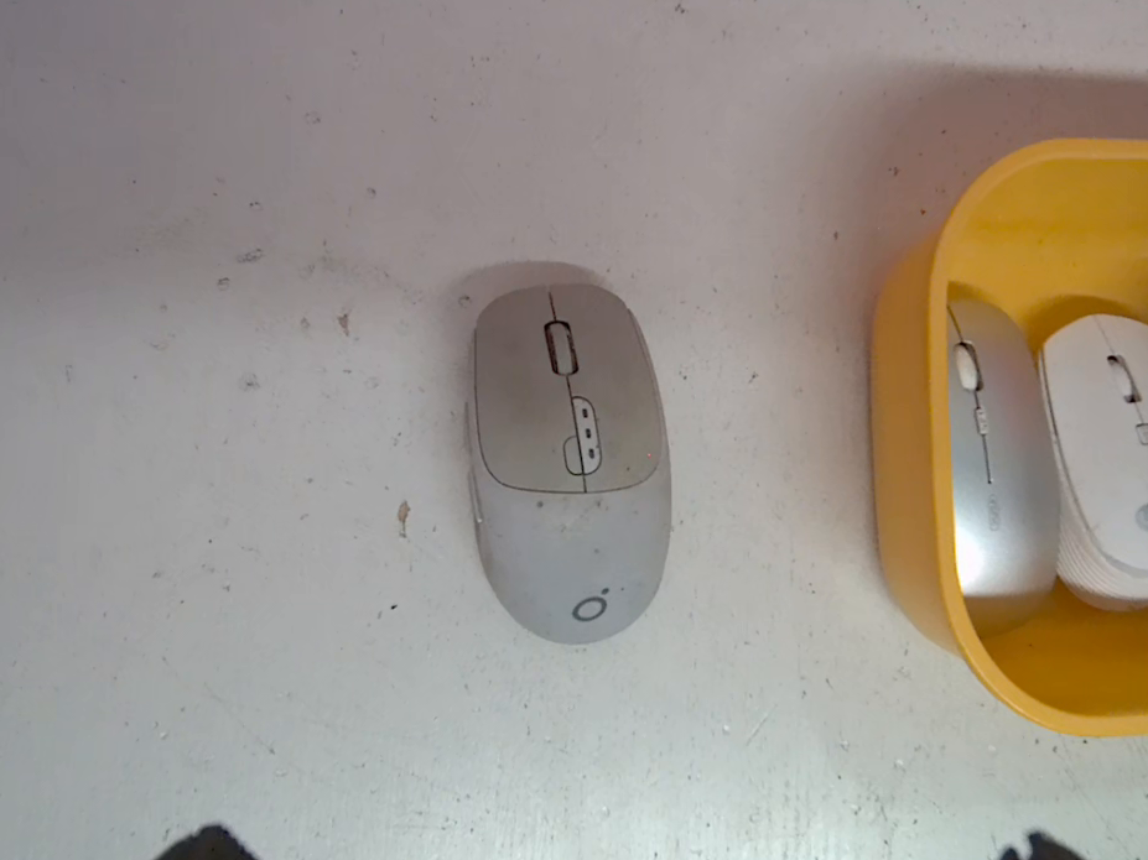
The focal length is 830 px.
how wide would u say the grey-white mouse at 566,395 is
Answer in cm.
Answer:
6.0 centimeters
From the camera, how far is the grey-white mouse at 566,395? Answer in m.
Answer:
0.253 meters
